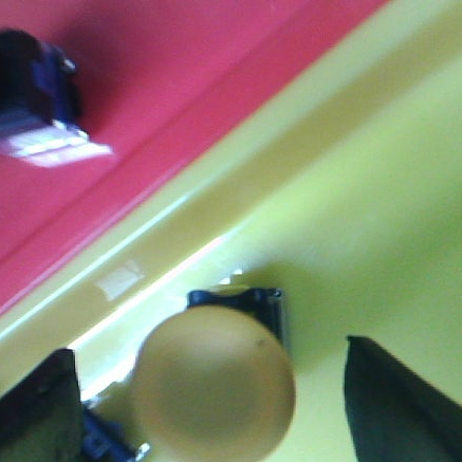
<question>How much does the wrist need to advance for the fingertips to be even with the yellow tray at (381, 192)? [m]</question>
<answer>0.078 metres.</answer>
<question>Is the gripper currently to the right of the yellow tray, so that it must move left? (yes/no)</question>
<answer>No.</answer>
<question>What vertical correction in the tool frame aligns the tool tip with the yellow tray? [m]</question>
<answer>0.023 metres up.</answer>
